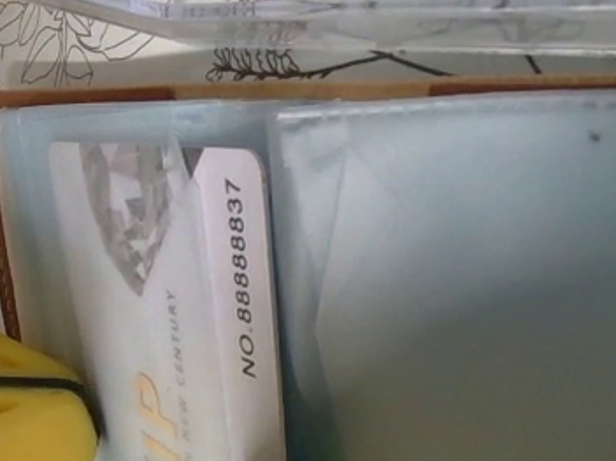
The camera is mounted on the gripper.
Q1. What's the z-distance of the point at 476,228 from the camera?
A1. That's 2.6 inches.

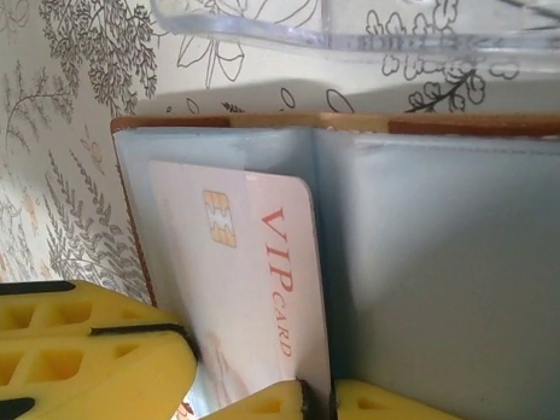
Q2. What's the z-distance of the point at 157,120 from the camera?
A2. That's 5.2 inches.

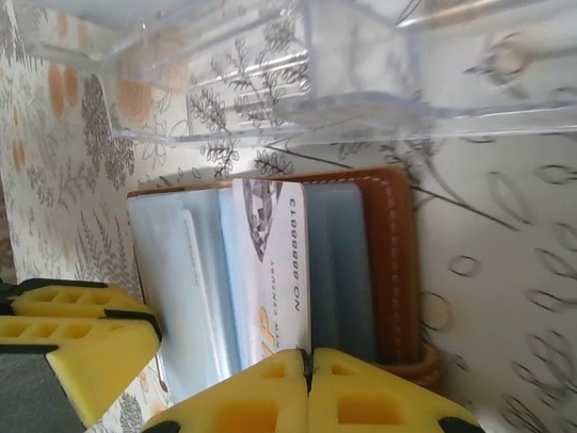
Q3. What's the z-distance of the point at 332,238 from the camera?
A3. That's 3.8 inches.

